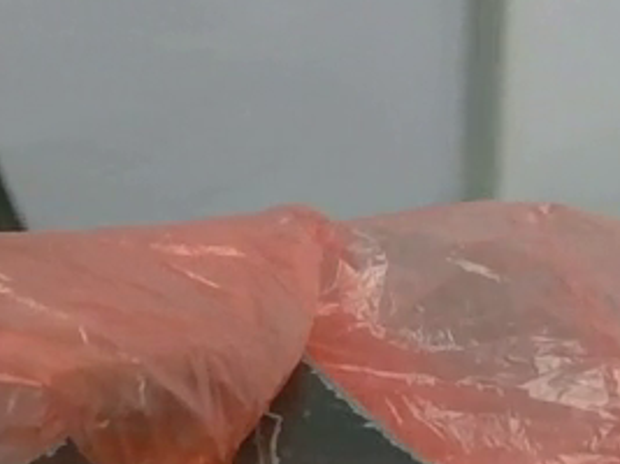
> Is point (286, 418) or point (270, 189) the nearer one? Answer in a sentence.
Point (286, 418) is closer.
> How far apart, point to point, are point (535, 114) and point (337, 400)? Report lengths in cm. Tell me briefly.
About 102.3 cm, straight-line.
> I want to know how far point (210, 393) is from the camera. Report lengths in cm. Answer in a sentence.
The depth is 9.7 cm.
